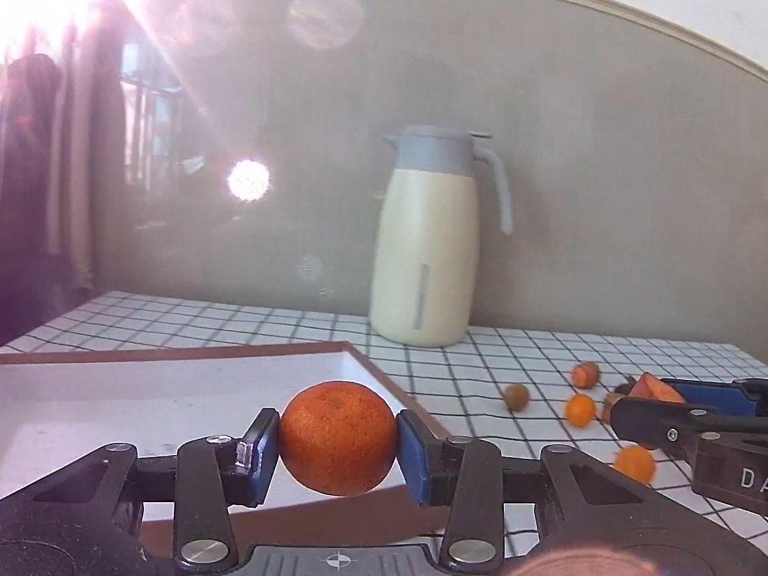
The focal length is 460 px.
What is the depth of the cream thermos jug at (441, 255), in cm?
56.8
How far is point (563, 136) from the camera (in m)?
0.610
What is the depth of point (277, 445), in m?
0.128
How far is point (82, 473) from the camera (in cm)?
8.0
